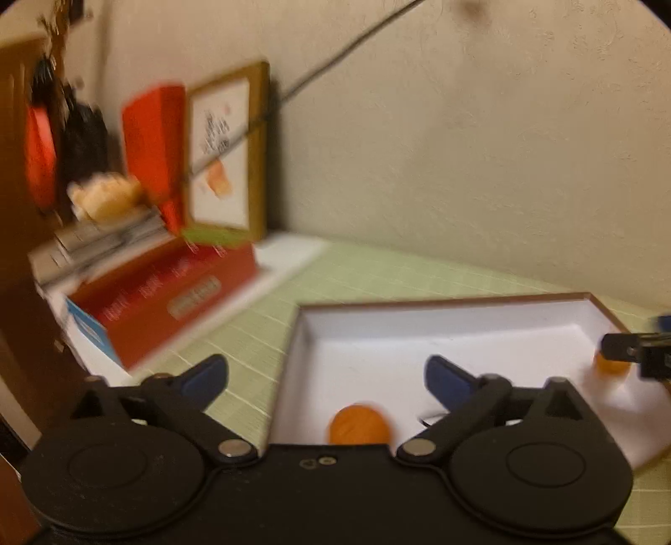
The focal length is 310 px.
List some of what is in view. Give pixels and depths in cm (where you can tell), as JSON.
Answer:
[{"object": "blurred orange", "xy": [359, 424], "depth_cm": 17.6}, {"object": "red open carton", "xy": [168, 294], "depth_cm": 30.4}, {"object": "dark cable", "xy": [336, 63]}, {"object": "plush toy", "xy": [105, 197], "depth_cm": 58.1}]

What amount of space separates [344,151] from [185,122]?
399 mm

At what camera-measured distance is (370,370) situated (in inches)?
10.42

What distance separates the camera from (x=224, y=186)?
0.56 m

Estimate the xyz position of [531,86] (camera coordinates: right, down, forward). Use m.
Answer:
(0.269, -0.263, 0.291)

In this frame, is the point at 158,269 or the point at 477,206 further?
the point at 158,269

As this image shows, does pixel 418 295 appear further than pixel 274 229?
No

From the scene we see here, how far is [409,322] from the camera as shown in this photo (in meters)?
0.29

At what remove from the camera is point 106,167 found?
2.808ft

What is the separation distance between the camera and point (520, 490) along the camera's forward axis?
0.04 metres

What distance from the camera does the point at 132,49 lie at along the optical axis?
25.91 inches

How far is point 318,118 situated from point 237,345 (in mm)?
392

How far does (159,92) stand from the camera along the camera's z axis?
523mm

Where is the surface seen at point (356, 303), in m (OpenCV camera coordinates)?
(0.025, 0.018, 0.292)

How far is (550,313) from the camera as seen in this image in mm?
279

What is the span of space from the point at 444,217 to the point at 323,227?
0.23 metres

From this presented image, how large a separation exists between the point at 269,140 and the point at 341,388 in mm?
488

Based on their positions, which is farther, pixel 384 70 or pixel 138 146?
pixel 138 146
